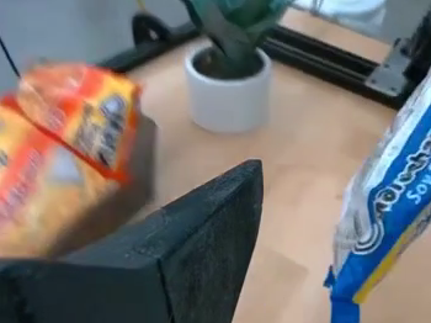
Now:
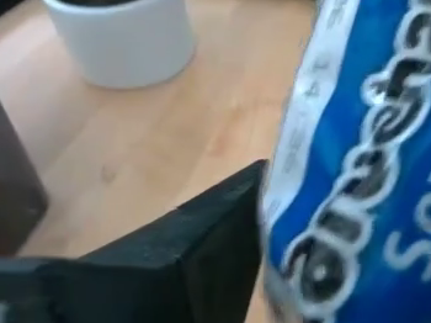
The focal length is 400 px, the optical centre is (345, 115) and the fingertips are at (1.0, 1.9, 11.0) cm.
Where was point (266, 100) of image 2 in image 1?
[305, 164]
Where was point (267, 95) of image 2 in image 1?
[307, 161]
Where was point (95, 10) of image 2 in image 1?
[214, 81]
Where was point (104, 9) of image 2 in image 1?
[220, 81]
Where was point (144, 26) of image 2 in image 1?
[240, 97]
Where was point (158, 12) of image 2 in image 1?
[252, 90]
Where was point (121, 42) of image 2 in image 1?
[223, 103]
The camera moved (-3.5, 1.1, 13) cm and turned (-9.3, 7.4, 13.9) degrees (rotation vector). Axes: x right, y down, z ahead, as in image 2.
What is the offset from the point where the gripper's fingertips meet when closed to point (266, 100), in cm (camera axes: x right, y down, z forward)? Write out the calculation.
Same point in image 1: (305, 164)
Lens distortion: small
Corrected for the turn = (305, 164) rotated by (9.3, -7.4, -13.9) degrees = (258, 114)
Shift in y = 114 - 100 = 14 px
Pixels from centre = 114 - 115 = -1 px
Depth = (focal length * move down - pixels from centre * move ahead) / shift = (400 * 1.1 - (-1) * 13) / 14 = (440 - (-13)) / 14 = 453 / 14 = 32.4 cm
Right of the camera = (x - centre x) * depth / focal length = (266 - 345) * 32.4 / 400 = -6.4 cm
Down from the camera = (y - centre y) * depth / focal length = (100 - 115) * 32.4 / 400 = -1.2 cm
Offset = (right, down, depth) - fingertips = (-6.4, -1.2, 32.4) - (1.0, 1.9, 11.0) = (-7.4, -3.1, 21.4) cm
Is that point where the fingertips would close? no
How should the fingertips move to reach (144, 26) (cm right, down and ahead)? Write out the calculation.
Same point in image 1: (240, 97)
Lens distortion: small
Corrected for the turn = (240, 97) rotated by (9.3, -7.4, -13.9) degrees = (171, 63)
Shift in y = 63 - 26 = 37 px
Pixels from centre = 63 - 115 = -52 px
Depth = (focal length * move down - pixels from centre * move ahead) / shift = (400 * 1.1 - (-52) * 13) / 37 = (440 - (-676)) / 37 = 1116 / 37 = 30.2 cm
Right of the camera = (x - centre x) * depth / focal length = (144 - 345) * 30.2 / 400 = -15.2 cm
Down from the camera = (y - centre y) * depth / focal length = (26 - 115) * 30.2 / 400 = -6.7 cm
Offset = (right, down, depth) - fingertips = (-15.2, -6.7, 30.2) - (1.0, 1.9, 11.0) = (-16.2, -8.6, 19.2) cm
Is that point where the fingertips would close? no
